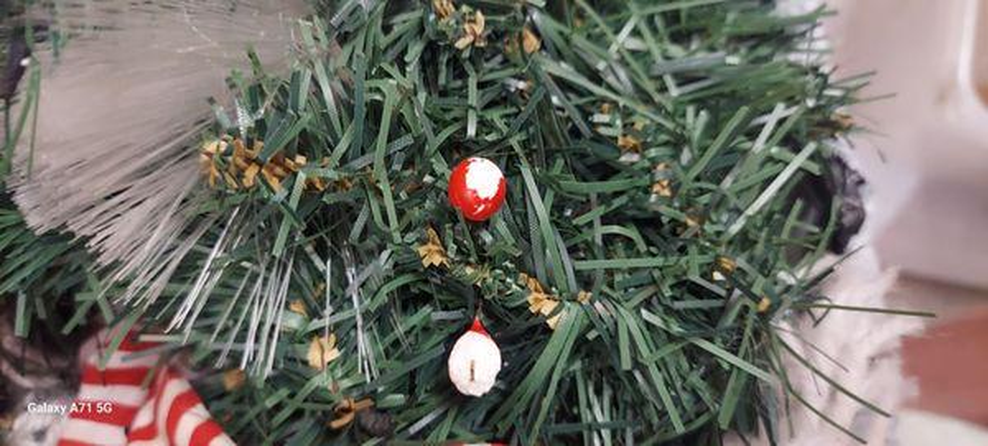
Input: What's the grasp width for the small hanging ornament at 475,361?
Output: 1.5 cm.
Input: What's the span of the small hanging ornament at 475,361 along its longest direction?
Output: 2.3 cm.
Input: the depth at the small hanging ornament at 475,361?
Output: 39.8 cm.
